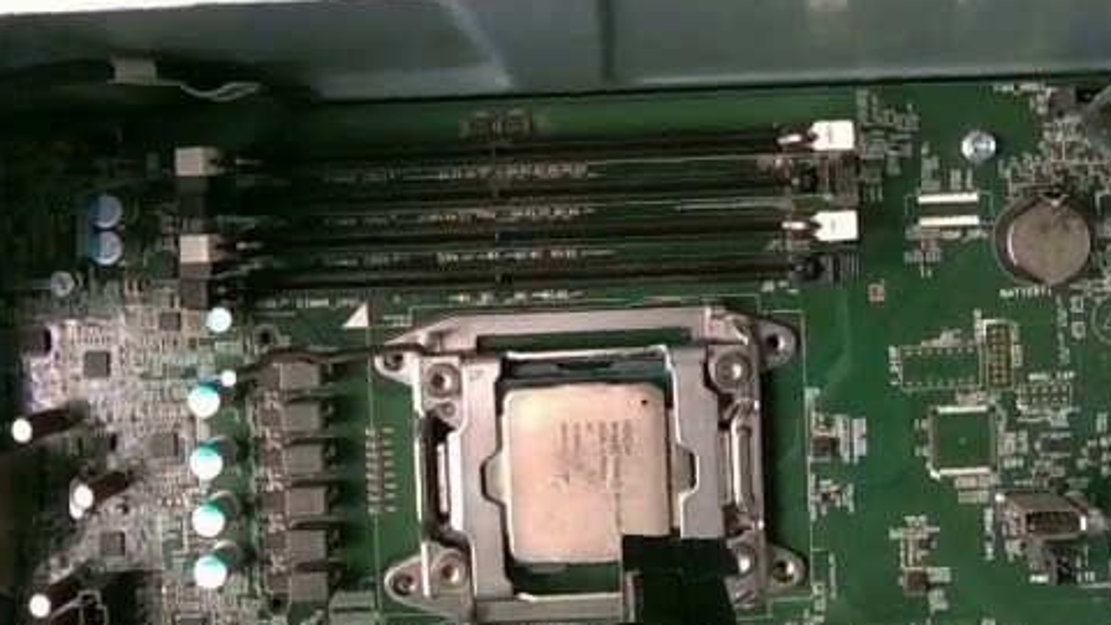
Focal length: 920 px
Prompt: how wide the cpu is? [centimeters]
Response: 4.1 cm

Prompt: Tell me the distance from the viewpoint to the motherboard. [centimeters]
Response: 22.5 cm

